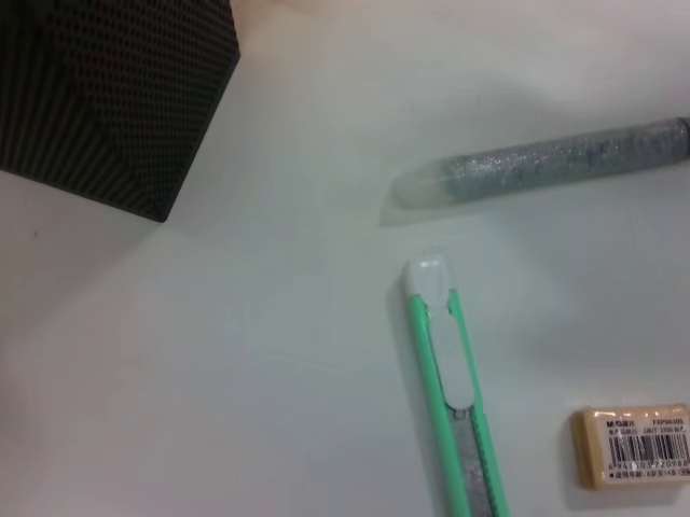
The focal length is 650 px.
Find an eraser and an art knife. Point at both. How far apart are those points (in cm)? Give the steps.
Eraser: at (634, 443), depth ≈ 19.0 cm
Art knife: at (453, 388), depth ≈ 20.0 cm
Gap across the image ≈ 5.1 cm
Depth gap = 20.0 − 19.0 = 1.0 cm
Total distance = √(gap across the image² + depth gap²) = √(5.1² + 1.0²) = 5.2 cm
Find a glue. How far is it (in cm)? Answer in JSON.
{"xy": [550, 166], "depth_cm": 21.3}
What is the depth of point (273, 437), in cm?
19.6
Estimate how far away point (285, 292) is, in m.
0.210
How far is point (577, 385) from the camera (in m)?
0.202
